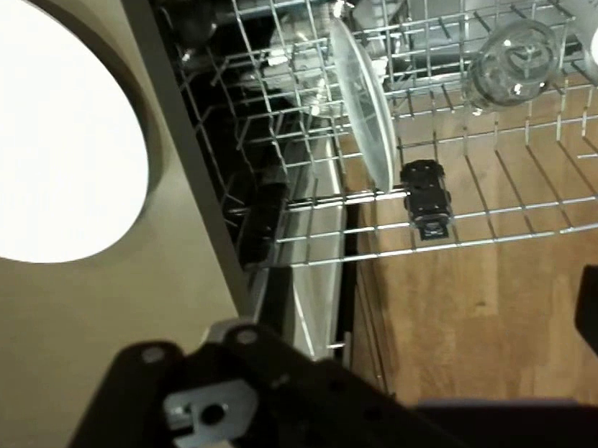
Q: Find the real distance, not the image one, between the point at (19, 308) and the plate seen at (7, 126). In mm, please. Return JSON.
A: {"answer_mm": 201}
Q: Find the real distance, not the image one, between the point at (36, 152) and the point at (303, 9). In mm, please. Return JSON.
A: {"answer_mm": 361}
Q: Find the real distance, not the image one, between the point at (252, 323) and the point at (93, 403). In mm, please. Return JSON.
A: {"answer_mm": 36}
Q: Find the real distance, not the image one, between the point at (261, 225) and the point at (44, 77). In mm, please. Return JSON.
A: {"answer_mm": 378}
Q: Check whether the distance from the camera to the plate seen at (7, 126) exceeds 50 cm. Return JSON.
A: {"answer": false}
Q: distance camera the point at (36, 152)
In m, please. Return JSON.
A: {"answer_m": 0.372}
